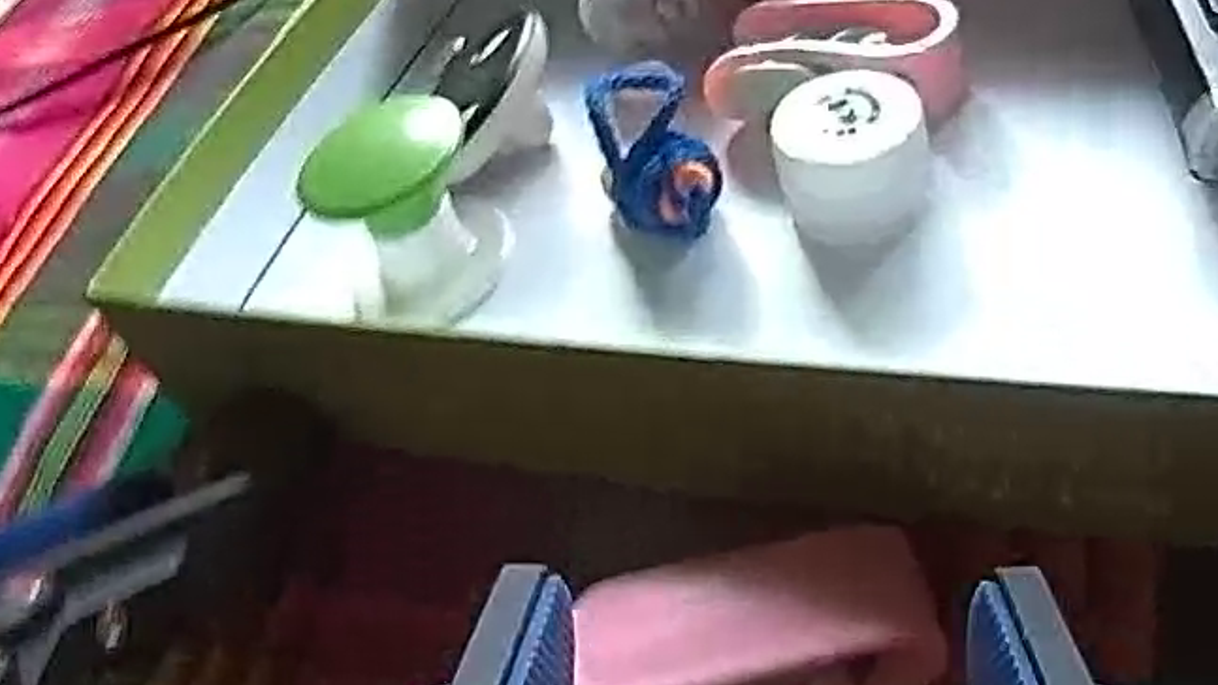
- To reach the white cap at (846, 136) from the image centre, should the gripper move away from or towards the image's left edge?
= away from
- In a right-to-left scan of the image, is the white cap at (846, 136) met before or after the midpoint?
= before
